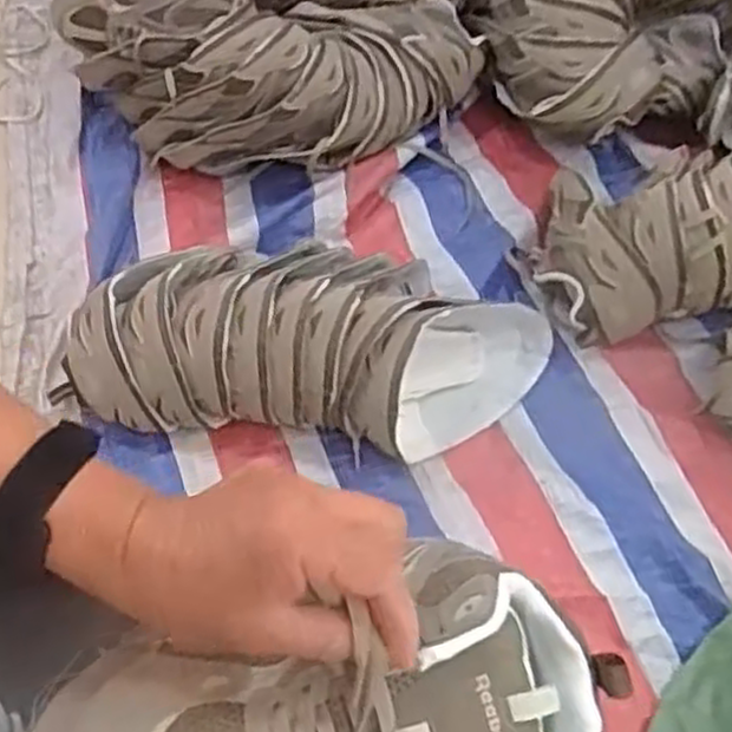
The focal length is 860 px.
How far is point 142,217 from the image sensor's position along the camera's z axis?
42.14 inches

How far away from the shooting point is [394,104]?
1081 millimetres

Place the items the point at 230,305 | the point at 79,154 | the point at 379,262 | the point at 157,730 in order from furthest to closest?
the point at 79,154
the point at 379,262
the point at 230,305
the point at 157,730

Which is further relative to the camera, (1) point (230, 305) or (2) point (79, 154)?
(2) point (79, 154)

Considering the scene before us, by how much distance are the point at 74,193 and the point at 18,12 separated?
362mm

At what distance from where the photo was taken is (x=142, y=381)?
0.83m

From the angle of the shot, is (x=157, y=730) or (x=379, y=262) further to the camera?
(x=379, y=262)

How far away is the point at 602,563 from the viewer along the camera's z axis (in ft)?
2.91

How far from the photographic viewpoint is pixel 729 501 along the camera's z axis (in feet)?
3.07

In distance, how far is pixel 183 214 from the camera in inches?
41.39

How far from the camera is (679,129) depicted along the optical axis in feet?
3.84

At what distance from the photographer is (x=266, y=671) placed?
380 millimetres

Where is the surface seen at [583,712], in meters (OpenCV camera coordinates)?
(0.095, 0.157, 0.418)

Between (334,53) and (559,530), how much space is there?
0.59 metres

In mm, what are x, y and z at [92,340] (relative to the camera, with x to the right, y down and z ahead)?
(-272, -26, 813)

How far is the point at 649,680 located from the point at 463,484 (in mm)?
234

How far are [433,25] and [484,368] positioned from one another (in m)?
0.45

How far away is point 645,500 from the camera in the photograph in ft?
3.04

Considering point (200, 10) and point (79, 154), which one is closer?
point (200, 10)

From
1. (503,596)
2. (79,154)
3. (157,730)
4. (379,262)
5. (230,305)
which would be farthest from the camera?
(79,154)

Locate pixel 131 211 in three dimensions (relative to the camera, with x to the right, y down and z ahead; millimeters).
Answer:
(-300, -197, 1048)

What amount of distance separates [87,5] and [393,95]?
0.40m

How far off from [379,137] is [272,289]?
1.162ft
